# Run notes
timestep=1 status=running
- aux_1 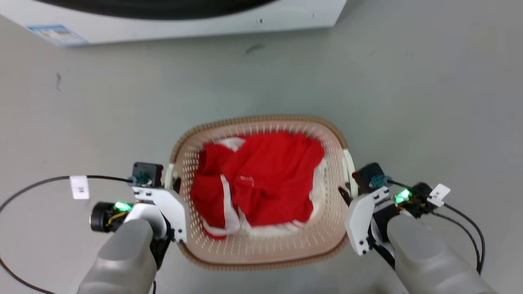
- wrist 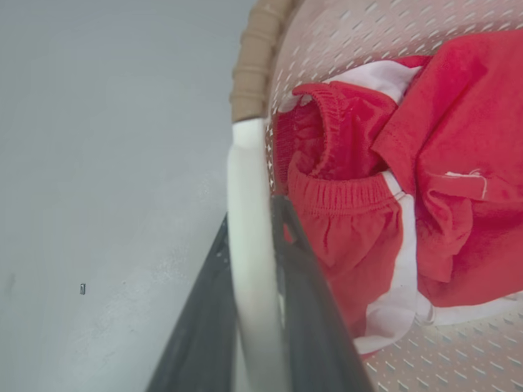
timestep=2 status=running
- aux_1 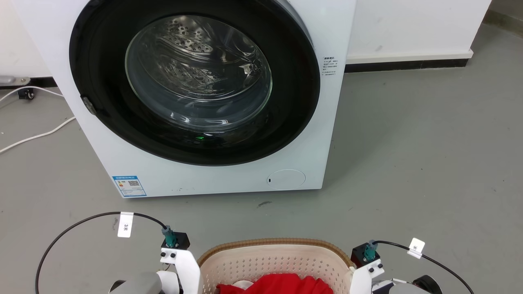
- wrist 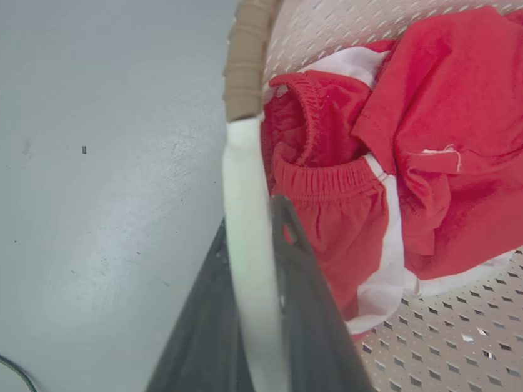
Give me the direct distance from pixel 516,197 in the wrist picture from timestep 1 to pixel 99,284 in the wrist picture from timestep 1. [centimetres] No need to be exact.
36
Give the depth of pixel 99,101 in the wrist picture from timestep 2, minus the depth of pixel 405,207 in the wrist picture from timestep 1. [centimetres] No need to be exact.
20
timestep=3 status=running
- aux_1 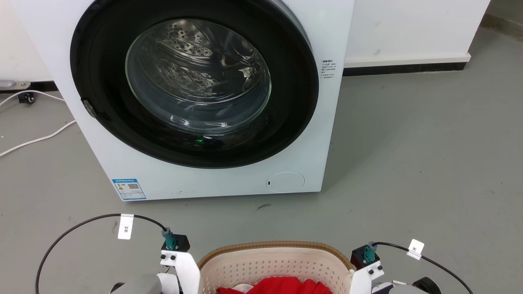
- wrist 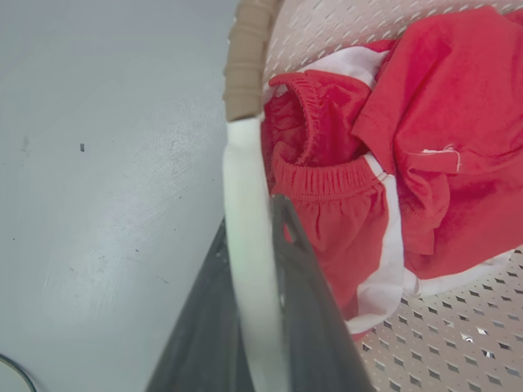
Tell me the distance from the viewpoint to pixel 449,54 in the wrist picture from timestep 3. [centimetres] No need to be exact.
19
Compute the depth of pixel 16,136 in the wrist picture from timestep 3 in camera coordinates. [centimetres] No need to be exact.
39
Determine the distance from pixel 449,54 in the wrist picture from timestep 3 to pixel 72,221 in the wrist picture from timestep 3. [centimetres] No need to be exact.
46
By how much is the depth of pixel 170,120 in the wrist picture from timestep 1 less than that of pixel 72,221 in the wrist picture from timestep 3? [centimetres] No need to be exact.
9
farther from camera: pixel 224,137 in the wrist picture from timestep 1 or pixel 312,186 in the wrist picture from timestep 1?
pixel 224,137 in the wrist picture from timestep 1
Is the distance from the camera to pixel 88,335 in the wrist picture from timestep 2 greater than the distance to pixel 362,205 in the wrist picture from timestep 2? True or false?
true
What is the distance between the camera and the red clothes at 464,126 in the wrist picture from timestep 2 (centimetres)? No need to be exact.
20
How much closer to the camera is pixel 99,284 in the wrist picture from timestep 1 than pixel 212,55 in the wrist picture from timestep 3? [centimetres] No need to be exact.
8
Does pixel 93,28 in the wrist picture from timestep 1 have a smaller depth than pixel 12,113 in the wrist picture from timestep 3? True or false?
true
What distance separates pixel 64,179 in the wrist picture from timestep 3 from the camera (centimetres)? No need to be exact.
40
